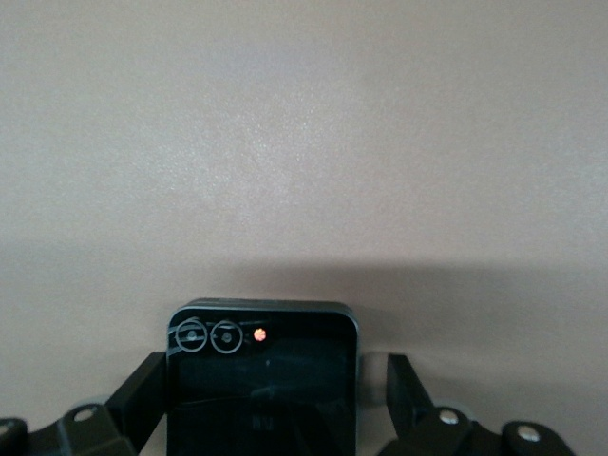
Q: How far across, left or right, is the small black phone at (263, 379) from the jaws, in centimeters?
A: left: 0.5 centimetres
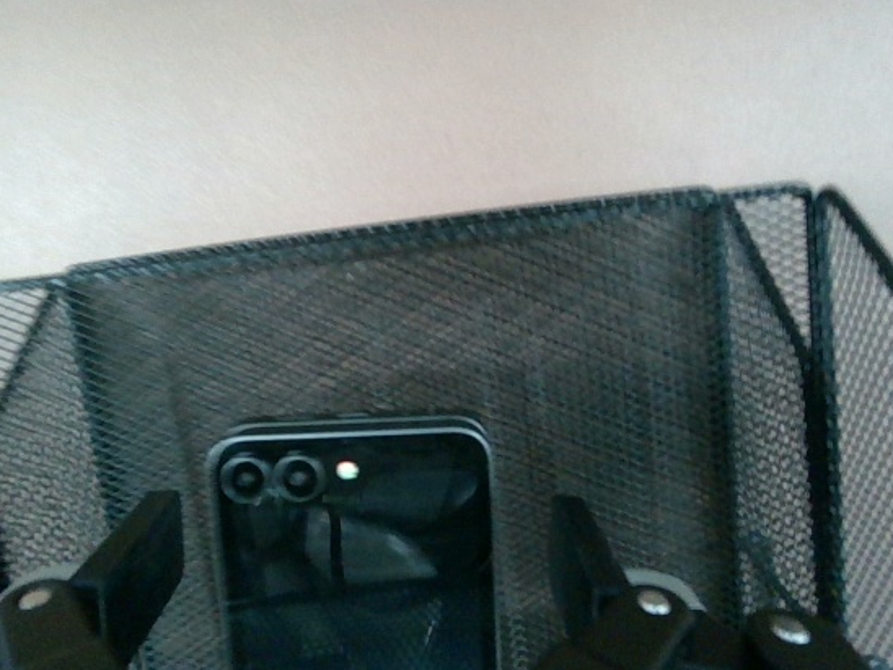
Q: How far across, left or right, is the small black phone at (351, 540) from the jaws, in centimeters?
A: left: 0.4 centimetres
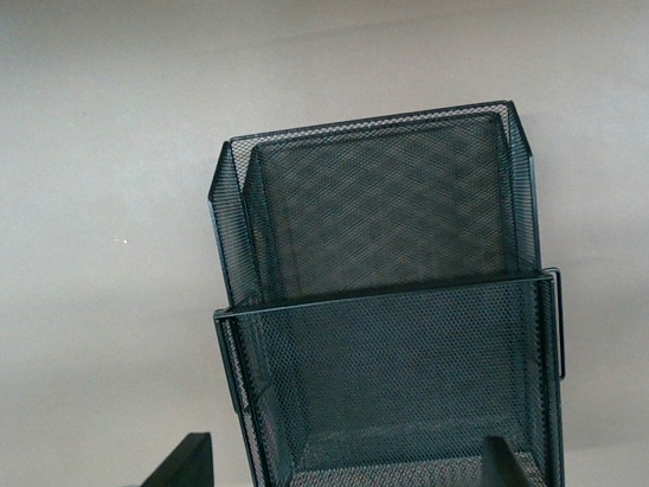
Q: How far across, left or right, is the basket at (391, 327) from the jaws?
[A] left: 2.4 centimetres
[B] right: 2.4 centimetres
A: B
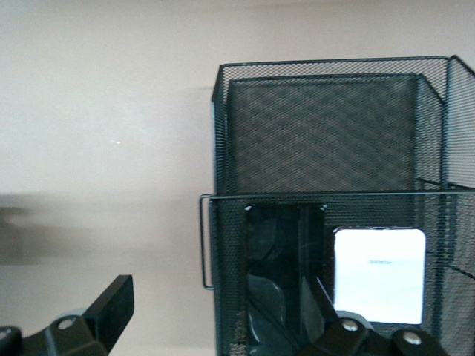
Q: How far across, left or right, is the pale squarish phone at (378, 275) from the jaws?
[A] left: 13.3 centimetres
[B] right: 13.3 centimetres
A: B
